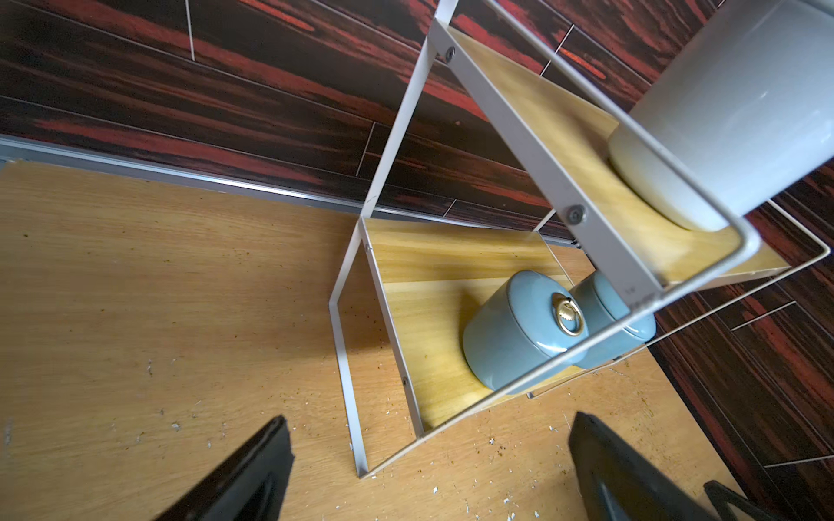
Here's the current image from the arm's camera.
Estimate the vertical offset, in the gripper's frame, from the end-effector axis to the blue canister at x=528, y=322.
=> 3.8 centimeters down
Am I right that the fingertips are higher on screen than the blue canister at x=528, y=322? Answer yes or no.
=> no
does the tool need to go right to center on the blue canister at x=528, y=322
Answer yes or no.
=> yes
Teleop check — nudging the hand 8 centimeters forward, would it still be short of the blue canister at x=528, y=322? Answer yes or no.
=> yes
